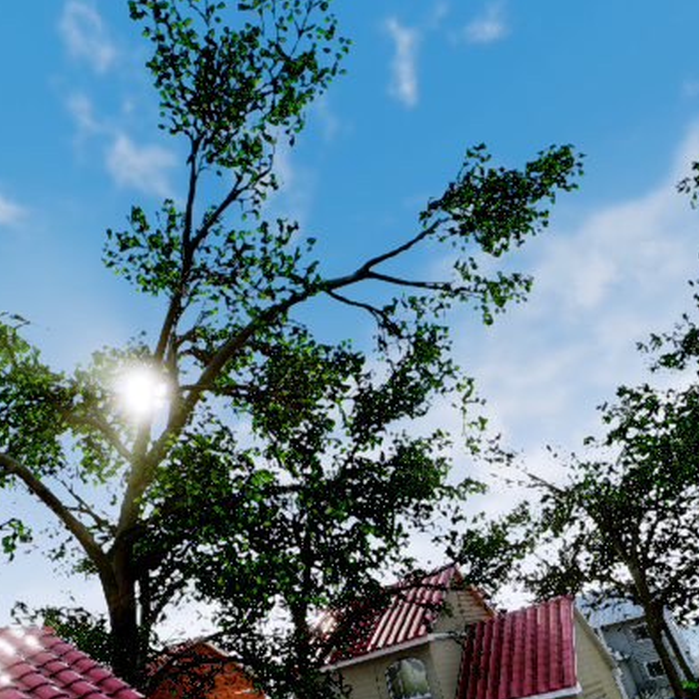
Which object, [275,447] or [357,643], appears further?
[357,643]

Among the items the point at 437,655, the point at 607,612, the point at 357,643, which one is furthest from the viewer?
the point at 607,612

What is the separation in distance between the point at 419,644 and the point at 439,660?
1.03 metres

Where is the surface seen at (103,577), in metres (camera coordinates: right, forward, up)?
(-7.55, 17.03, -7.07)

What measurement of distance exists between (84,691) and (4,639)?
113 inches

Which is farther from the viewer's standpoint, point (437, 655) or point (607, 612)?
point (607, 612)

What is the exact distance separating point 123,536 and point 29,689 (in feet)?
28.6

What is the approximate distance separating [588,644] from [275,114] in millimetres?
24667

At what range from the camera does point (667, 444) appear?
11954mm

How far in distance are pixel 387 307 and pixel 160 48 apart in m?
12.1

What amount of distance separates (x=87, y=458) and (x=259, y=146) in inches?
651

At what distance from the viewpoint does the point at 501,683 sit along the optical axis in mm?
21985

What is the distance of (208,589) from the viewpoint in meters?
19.7

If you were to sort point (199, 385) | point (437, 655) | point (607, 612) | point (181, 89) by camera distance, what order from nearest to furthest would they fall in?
point (181, 89) < point (199, 385) < point (437, 655) < point (607, 612)

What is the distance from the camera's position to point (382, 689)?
23786mm

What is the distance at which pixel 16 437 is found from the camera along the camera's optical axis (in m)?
21.5

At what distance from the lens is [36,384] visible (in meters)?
20.5

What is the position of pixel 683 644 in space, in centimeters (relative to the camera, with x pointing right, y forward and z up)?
(3306, 5331, -2930)

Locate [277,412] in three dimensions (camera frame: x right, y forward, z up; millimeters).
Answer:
(-2650, 21016, -2430)

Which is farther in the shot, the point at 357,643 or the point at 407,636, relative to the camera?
the point at 357,643

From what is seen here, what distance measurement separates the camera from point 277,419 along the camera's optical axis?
21.1m

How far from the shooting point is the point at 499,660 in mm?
23361

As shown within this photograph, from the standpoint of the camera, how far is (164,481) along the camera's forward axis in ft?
48.3
